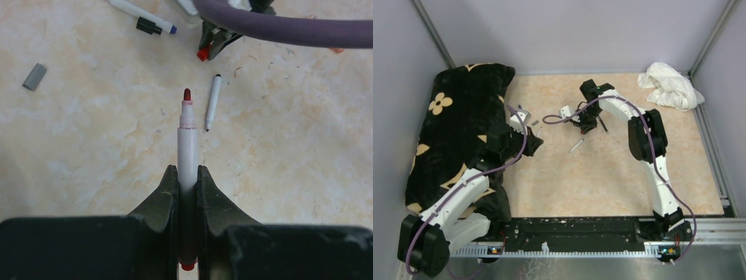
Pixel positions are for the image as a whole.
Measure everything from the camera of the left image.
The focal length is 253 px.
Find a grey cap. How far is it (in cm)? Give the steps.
Pixel: (33, 76)
Edges: (28, 89), (42, 65)
Size in the image = √((42 − 28)² + (89 − 65)²) = 28 px
Actual size ≈ 3.3 cm
Depth = focal length × actual size / size in the image = 253 × 3.3 / 28 = 29.8 cm
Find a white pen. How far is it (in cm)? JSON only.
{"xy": [187, 131], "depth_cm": 11.0}
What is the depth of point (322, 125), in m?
0.389
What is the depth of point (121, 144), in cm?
29.5
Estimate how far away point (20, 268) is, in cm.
3.1
